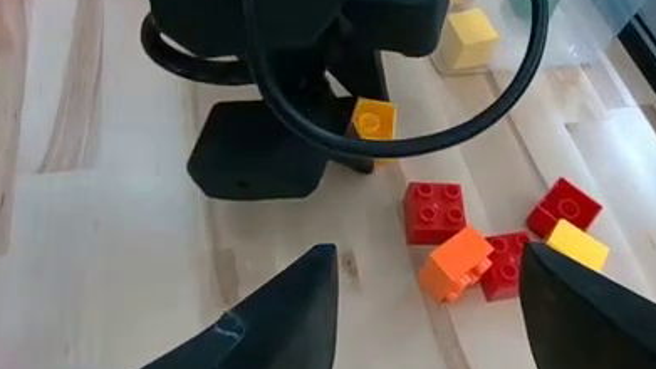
How far from pixel column 148, row 93 is pixel column 309, row 267? In millimeters, please. Leave out the unit.

302

How far is pixel column 254, row 34 from where the picture was taken? In millimeters, please. Leave out the unit.

175

Tell me: pixel column 478, row 185 or pixel column 309, row 267, which is nearer the camera?

pixel column 309, row 267

